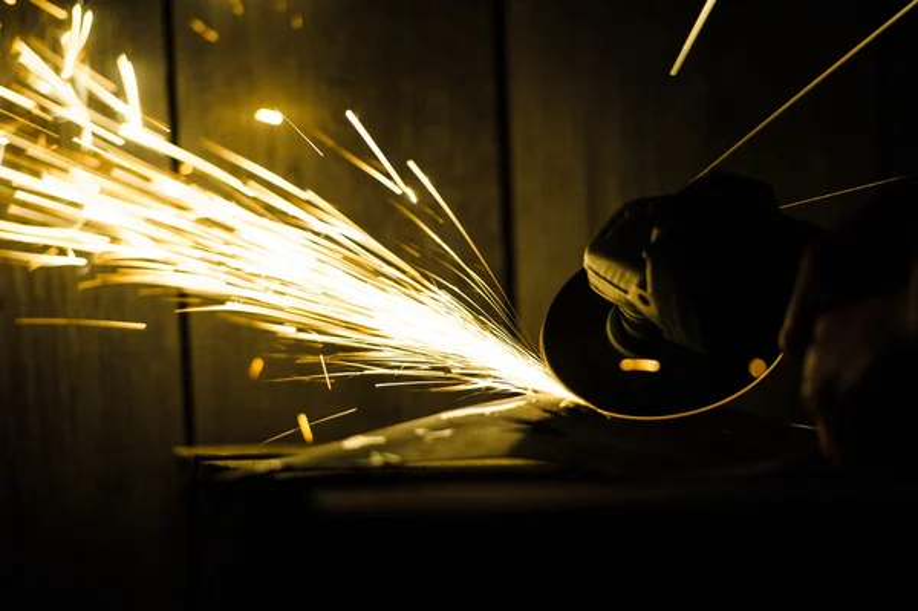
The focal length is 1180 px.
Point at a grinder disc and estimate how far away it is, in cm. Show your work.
Pixel: (635, 377)
Edge pixels: (540, 334), (742, 392)
Size in the image = sqrt((742 - 540)^2 + (392 - 334)^2) = 210 px
True size: about 11.3 cm
Distance = focal length * true size / size in the image = 1180 * 11.3 / 210 = 63.5 cm
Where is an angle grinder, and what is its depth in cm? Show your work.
Pixel: (678, 302)
Edge pixels: (571, 391), (782, 213)
Size in the image = sqrt((782 - 571)^2 + (391 - 213)^2) = 276 px
True size: about 12.7 cm
Distance = focal length * true size / size in the image = 1180 * 12.7 / 276 = 54.3 cm
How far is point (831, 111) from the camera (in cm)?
76.0
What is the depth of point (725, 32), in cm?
75.5
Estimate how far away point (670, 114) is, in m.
0.76
